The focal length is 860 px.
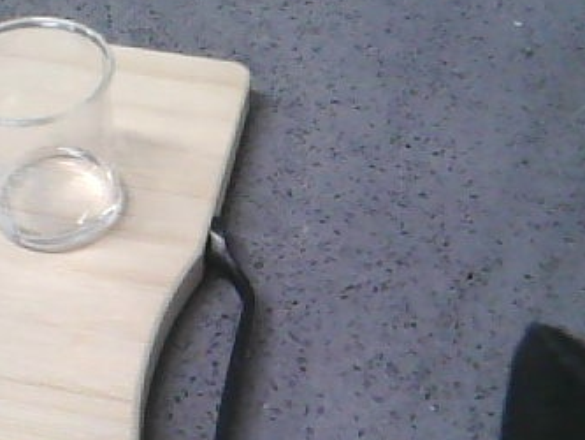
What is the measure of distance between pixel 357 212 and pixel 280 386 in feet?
0.26

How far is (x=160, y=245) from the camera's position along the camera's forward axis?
0.28 m

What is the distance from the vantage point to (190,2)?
0.40 meters

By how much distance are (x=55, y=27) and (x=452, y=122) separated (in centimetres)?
17.0

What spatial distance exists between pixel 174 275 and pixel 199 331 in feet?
0.07

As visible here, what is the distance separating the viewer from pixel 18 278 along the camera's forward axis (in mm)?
266

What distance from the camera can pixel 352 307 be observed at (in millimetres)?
290

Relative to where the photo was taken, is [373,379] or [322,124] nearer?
[373,379]

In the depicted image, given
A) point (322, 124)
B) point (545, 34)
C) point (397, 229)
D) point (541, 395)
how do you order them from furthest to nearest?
point (545, 34) → point (322, 124) → point (397, 229) → point (541, 395)

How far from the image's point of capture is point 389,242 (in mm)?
310

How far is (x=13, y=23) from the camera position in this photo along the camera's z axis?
258 millimetres

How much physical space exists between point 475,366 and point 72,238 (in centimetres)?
13.4

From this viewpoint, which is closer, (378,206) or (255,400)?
(255,400)

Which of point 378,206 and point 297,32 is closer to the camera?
point 378,206

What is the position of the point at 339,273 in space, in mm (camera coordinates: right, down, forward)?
(16, 18, 299)

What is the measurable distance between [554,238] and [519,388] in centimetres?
21.0

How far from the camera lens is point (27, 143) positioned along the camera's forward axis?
0.25 meters

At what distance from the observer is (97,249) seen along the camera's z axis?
0.28 m

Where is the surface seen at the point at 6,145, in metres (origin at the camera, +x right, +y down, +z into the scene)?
(-0.084, -0.022, 0.247)

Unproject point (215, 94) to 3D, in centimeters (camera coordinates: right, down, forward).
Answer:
(-3.0, -4.9, 33.0)

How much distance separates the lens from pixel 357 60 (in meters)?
0.38

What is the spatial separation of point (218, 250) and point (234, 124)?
5.7 centimetres

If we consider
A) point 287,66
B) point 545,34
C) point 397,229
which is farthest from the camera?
point 545,34
